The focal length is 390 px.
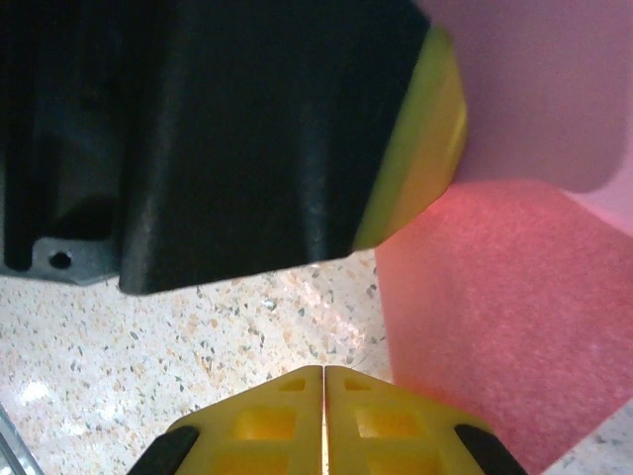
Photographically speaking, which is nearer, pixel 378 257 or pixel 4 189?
pixel 4 189

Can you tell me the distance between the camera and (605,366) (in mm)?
80

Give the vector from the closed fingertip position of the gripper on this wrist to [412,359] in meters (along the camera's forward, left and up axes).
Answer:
(0.006, -0.023, 0.004)

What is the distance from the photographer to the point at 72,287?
0.17 meters

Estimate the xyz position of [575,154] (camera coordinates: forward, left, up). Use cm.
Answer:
(7.9, -5.3, 1.8)

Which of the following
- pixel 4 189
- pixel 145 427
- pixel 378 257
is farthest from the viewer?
pixel 145 427

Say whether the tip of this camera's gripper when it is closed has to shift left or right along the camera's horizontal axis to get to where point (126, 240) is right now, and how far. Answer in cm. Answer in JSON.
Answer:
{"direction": "left", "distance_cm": 2.9}

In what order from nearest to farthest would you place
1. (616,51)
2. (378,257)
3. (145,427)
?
(616,51), (378,257), (145,427)

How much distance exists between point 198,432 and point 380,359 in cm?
5.5

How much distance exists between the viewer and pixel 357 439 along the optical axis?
2.37 inches

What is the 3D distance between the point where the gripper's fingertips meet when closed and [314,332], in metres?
0.02

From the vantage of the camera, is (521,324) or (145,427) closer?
(521,324)

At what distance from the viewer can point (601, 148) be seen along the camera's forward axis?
0.08m

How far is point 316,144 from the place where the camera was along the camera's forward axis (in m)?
0.05

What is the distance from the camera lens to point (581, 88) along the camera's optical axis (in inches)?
3.08

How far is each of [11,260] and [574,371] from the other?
4.16 inches

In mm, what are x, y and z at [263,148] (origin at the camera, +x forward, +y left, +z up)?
(52, 7, 12)

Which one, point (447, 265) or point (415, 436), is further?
point (447, 265)

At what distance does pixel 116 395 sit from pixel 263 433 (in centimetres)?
11.6

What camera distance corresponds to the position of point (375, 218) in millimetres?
62

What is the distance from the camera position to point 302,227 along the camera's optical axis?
2.30 inches

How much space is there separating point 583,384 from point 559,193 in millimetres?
41

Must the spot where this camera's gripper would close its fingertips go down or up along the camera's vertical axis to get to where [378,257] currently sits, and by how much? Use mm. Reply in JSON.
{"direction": "up", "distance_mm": 30}

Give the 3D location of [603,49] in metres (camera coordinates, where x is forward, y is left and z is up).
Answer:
(0.076, -0.057, 0.038)

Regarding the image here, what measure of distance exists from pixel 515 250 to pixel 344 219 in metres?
0.05

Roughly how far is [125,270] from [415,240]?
0.217 feet

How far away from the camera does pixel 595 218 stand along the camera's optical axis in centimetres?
7.9
